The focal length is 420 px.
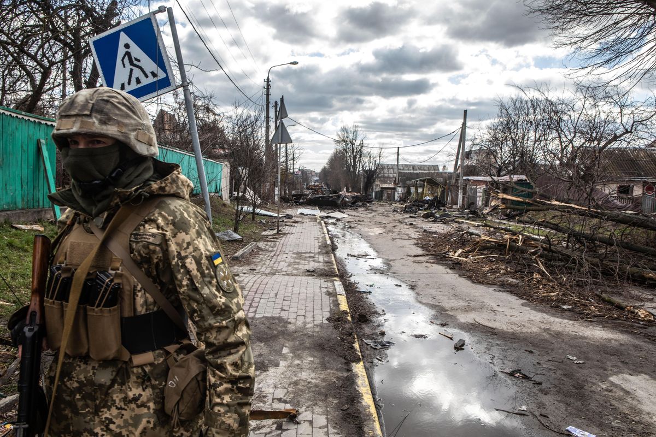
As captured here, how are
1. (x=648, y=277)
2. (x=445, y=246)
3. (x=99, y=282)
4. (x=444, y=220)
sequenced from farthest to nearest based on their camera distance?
(x=444, y=220)
(x=445, y=246)
(x=648, y=277)
(x=99, y=282)

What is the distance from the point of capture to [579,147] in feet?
31.0

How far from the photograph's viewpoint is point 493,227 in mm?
10828

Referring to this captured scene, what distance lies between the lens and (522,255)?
9.07 meters

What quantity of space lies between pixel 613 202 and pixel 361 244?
22.4ft

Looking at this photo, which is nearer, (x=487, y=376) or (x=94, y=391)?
(x=94, y=391)

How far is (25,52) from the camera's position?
322 inches

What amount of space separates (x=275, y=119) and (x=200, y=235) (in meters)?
26.4

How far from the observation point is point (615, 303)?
251 inches

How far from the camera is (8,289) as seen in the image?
4.58 m

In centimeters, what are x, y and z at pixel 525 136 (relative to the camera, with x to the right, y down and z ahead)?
(1332, -554, 2842)

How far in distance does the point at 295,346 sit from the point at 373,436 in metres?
1.65

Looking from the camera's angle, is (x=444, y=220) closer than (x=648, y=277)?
No

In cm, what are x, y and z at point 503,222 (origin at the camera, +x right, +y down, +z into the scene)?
(740, 17, 1775)

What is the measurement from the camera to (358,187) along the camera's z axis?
68938 mm

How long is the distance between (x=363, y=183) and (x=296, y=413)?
2482 inches

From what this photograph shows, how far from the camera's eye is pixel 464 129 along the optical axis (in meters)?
28.8

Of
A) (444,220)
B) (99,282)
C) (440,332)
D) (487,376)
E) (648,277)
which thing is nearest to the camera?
(99,282)

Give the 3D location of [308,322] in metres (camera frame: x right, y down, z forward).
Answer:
(-0.24, 1.28, 5.17)

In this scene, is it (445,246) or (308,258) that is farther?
(445,246)

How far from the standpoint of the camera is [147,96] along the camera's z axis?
3107 millimetres

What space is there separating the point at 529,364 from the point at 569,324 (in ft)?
5.81

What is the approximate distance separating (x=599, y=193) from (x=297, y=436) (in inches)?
342
